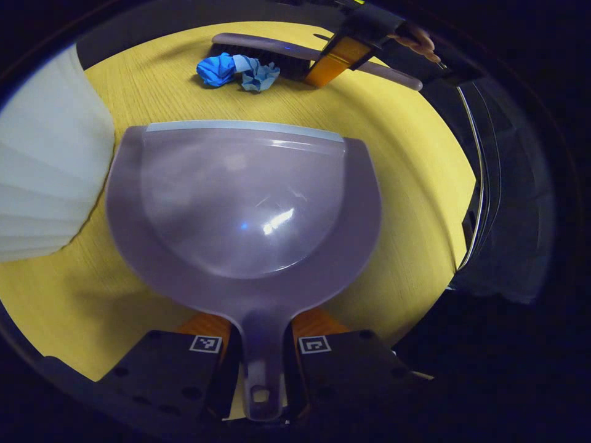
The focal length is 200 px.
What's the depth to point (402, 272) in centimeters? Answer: Depth: 21.7 centimetres.
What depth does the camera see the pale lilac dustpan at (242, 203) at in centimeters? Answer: 14.6 centimetres from the camera.
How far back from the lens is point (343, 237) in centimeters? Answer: Maybe 15.6 centimetres.
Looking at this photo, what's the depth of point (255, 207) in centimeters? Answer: Its depth is about 14.9 centimetres.
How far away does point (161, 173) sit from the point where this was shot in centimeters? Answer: 12.6 centimetres.
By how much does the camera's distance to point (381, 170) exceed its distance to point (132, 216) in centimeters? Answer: The gap is 10.5 centimetres.
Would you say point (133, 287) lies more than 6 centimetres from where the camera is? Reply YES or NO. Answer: YES
